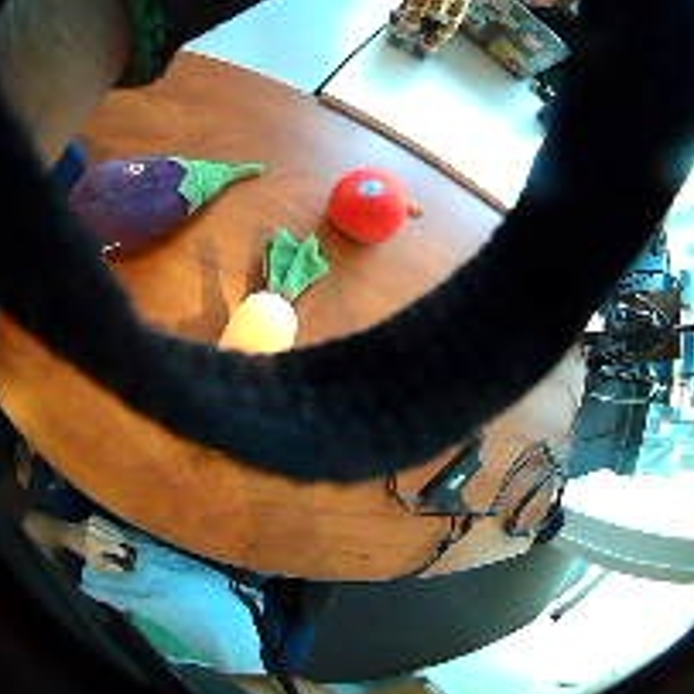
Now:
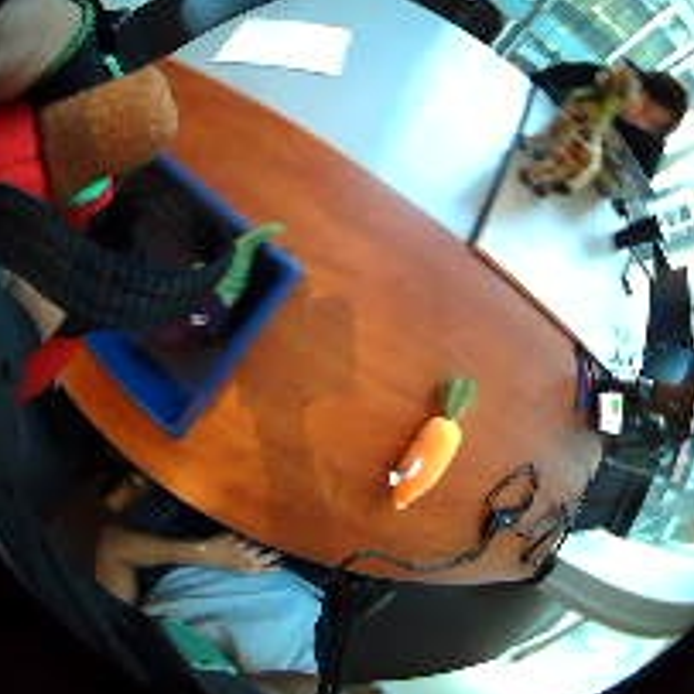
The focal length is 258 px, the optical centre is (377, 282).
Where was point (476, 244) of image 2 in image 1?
[324, 93]
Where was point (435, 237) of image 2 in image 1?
[267, 91]
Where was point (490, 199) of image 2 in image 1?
[349, 59]
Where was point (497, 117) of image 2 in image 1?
[370, 8]
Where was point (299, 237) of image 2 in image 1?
[115, 120]
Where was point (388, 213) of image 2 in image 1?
[210, 79]
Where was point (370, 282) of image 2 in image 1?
[177, 140]
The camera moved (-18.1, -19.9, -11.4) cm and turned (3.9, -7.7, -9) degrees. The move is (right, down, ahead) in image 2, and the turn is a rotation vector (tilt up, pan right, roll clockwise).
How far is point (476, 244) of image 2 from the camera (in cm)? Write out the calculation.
Match in image 1: (324, 93)
Lens distortion: too large to triangulate
Estimated depth: about 47.0 cm
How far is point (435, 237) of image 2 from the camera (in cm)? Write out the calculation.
Match in image 1: (267, 91)
Lens distortion: too large to triangulate
Estimated depth: about 45.7 cm
